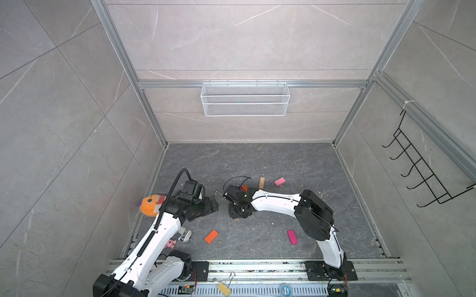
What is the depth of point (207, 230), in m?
0.865
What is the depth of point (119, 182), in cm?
83.0
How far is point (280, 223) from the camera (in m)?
0.885
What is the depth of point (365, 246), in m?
0.821
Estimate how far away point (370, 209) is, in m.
0.974
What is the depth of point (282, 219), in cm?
89.6
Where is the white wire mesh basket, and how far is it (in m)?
(225, 102), 1.022 m
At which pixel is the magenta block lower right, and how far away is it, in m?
(293, 240), 0.830 m
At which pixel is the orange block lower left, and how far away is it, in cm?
(212, 235), 83.9 cm
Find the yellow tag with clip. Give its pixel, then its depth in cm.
(221, 285), 71.3 cm
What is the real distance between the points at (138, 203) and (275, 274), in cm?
68.9
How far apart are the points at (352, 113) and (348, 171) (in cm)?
35.8
